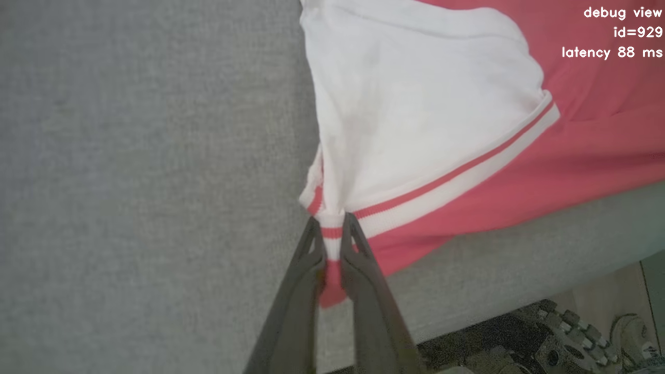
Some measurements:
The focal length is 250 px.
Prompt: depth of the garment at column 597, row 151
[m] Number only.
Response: 0.149

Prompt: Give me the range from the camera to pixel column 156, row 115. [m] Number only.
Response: 0.113

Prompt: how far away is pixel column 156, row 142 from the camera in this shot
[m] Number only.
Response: 0.113

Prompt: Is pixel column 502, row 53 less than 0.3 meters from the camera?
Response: yes

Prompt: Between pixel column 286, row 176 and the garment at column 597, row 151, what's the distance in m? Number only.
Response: 0.189

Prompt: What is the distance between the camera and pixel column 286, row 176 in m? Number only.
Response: 0.124

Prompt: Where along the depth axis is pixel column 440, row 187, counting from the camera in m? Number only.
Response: 0.132

